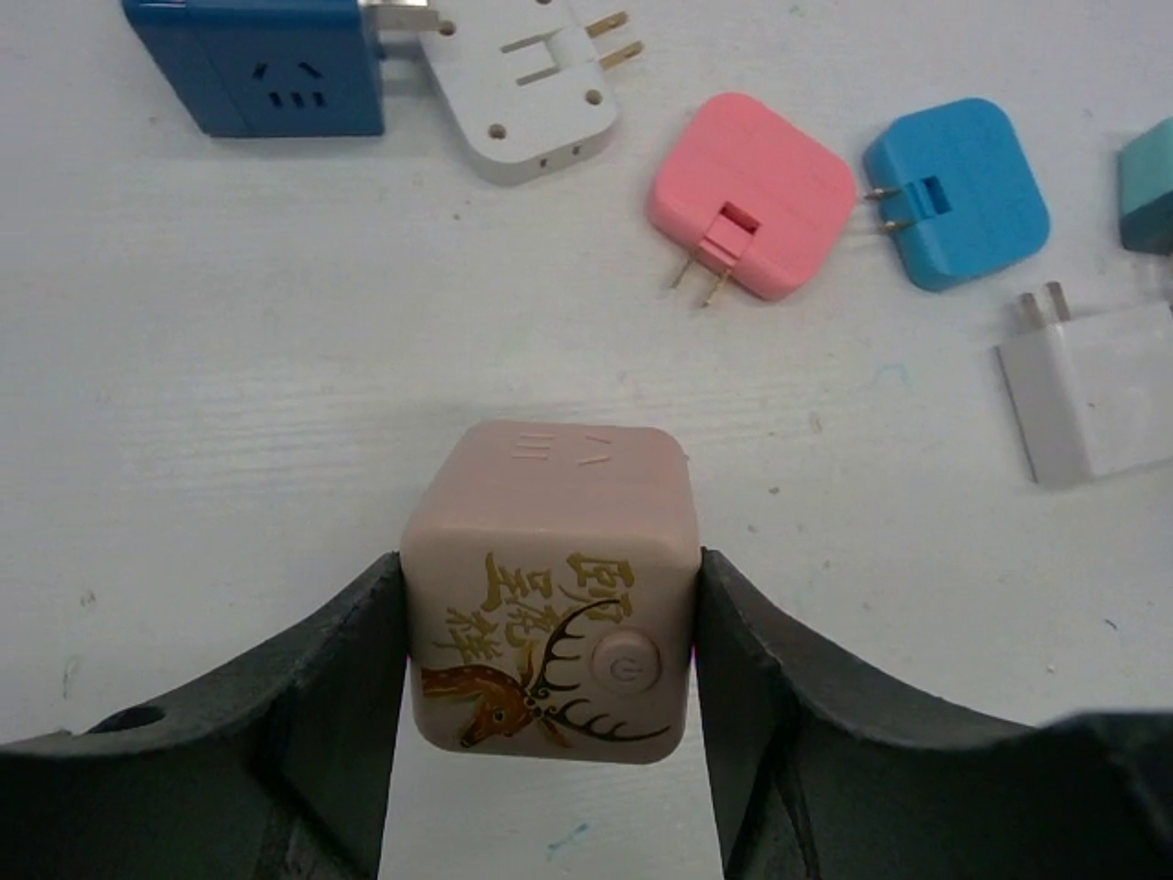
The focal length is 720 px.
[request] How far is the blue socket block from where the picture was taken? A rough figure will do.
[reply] Around 20cm.
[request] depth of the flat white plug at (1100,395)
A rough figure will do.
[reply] It's 24cm away.
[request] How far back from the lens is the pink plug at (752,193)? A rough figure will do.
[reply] The depth is 24cm.
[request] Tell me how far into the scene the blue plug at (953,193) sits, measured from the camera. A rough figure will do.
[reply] I'd estimate 26cm.
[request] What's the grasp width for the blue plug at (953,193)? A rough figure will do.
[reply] It's about 6cm across.
